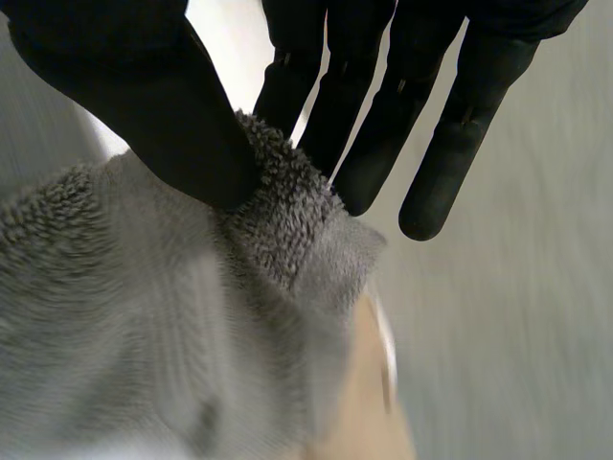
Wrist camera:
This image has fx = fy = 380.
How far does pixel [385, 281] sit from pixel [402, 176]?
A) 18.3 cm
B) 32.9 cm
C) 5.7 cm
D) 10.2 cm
A
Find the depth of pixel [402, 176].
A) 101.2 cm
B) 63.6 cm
B
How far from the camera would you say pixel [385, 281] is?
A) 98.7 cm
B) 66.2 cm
B
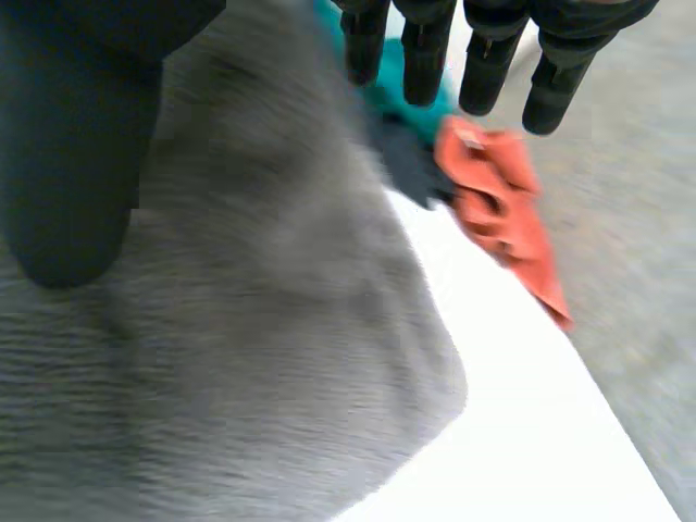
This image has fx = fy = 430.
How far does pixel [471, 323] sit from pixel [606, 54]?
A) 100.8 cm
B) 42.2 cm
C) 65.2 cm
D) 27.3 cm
C
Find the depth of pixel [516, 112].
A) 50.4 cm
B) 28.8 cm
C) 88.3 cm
C
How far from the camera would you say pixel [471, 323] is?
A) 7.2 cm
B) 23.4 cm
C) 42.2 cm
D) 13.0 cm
C
